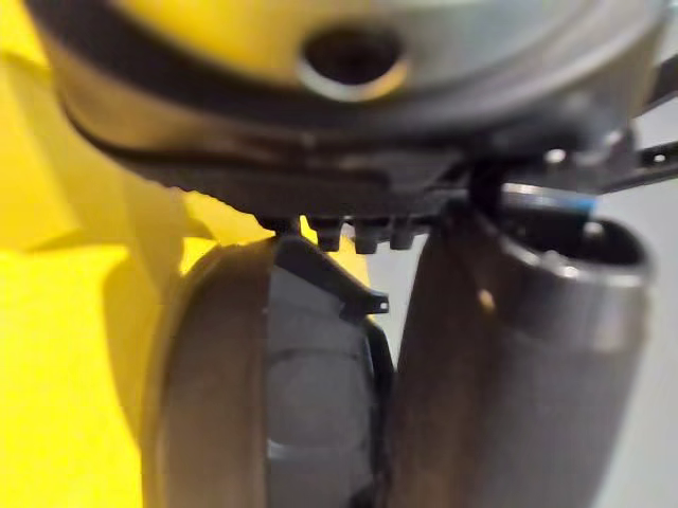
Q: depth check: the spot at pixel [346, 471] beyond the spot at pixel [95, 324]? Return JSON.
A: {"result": true}
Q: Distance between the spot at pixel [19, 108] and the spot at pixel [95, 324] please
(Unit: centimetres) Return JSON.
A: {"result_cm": 6.7}
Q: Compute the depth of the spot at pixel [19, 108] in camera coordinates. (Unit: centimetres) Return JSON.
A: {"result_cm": 8.9}
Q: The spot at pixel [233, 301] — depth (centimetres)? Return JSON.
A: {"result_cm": 8.5}
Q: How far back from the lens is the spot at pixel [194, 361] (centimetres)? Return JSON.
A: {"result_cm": 8.1}
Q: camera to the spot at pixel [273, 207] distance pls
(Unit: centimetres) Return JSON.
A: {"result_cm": 7.9}
